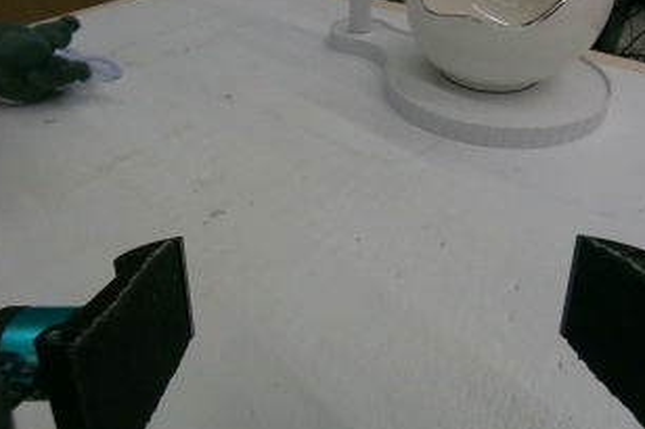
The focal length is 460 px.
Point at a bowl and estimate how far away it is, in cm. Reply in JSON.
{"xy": [507, 40], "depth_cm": 27.5}
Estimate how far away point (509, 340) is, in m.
0.19
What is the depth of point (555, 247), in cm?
23.0
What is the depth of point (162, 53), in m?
0.43
